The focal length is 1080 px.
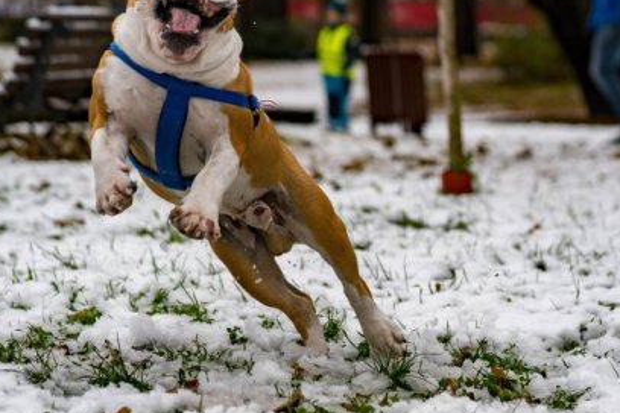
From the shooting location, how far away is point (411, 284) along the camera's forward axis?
5259 mm

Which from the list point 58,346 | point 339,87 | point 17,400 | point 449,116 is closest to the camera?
point 17,400

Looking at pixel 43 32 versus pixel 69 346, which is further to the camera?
pixel 43 32

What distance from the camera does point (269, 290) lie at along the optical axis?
164 inches

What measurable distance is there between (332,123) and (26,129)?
4200 mm

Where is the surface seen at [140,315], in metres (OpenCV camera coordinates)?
(-0.69, 0.44, 4.40)

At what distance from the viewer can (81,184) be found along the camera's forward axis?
814 centimetres

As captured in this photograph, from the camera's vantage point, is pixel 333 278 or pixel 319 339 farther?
pixel 333 278

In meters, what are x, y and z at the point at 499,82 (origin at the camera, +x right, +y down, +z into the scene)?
(4.94, -3.24, 28.16)

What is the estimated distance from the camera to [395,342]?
411 cm

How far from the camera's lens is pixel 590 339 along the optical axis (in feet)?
15.0

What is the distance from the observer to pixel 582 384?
4.06 m

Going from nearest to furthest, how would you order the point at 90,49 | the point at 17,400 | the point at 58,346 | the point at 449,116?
the point at 17,400 < the point at 58,346 < the point at 449,116 < the point at 90,49

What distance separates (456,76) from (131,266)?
363cm

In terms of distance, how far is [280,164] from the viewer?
3945mm

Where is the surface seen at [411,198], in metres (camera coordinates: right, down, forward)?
(0.73, -0.06, 7.81)

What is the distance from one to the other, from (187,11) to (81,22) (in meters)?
6.59

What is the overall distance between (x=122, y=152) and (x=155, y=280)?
5.38 feet

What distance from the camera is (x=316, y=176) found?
899 centimetres

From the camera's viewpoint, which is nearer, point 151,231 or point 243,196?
point 243,196

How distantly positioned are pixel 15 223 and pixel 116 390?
317cm

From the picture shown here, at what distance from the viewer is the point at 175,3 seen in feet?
11.4

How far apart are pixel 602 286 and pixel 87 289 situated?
8.10 ft
